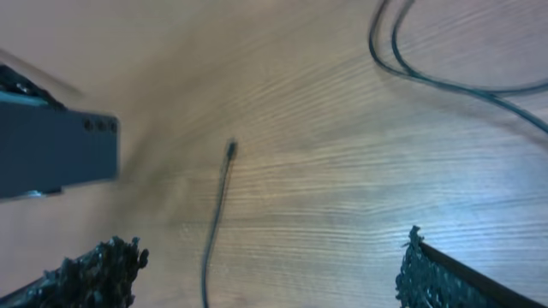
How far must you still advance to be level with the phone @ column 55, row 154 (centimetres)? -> 15.5 centimetres
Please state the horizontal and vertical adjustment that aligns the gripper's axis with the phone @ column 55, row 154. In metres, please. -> left 0.199 metres and down 0.035 metres
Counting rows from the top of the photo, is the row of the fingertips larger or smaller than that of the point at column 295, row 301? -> smaller
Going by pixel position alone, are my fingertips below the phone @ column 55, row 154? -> yes
